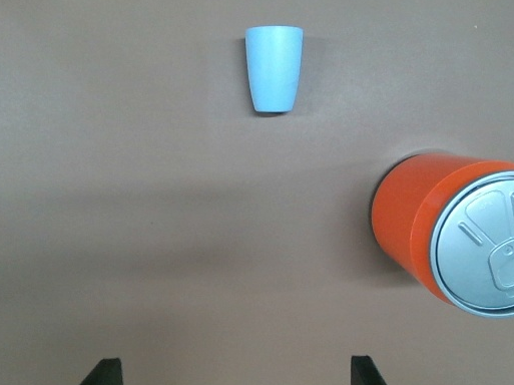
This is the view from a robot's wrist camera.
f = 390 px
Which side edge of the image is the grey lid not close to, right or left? Left
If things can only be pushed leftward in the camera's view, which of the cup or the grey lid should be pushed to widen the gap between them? The cup
